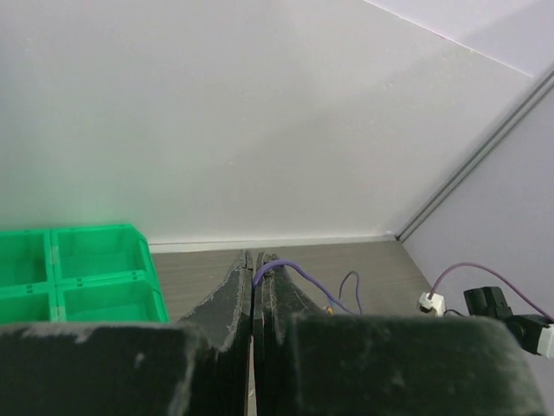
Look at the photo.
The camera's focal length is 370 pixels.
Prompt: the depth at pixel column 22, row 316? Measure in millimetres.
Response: 582 millimetres.

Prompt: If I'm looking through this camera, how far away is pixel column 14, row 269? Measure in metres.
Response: 0.651 metres.

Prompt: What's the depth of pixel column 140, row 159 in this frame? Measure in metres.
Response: 0.659 metres.

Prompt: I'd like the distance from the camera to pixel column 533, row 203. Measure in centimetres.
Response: 94.4 centimetres.

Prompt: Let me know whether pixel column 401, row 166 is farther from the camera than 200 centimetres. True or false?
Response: False.

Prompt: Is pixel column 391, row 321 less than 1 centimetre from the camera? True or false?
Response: False.

